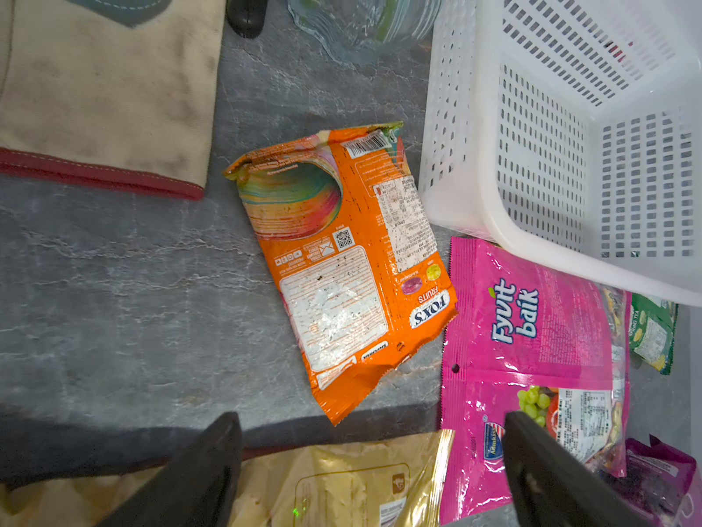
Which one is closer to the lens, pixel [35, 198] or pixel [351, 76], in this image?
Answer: Pixel [35, 198]
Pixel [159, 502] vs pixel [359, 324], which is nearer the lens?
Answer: Pixel [159, 502]
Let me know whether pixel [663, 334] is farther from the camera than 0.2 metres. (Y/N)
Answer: Y
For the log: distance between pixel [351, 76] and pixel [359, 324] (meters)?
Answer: 0.18 metres
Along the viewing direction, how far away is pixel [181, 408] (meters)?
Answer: 0.17 metres
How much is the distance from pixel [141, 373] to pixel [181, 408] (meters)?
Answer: 0.03 metres
